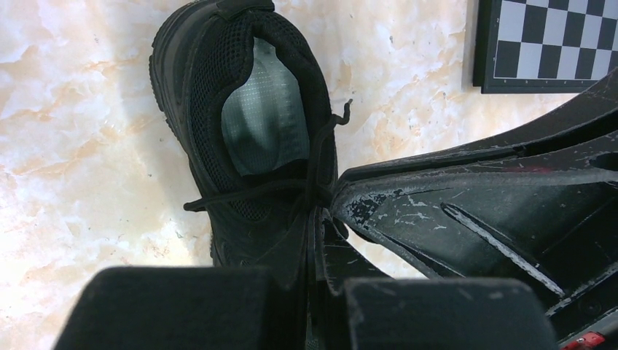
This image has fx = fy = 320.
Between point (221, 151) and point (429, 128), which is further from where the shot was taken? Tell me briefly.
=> Probably point (429, 128).
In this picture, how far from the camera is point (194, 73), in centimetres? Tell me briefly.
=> About 14.2 cm.
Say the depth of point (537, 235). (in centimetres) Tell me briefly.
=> Around 10.6 cm.
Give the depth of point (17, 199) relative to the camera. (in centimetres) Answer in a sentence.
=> It's 19.0 cm away.
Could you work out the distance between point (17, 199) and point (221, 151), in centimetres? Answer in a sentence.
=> I'd say 14.3 cm.
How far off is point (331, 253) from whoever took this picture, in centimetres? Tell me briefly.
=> Depth: 9.1 cm.
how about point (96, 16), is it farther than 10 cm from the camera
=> yes
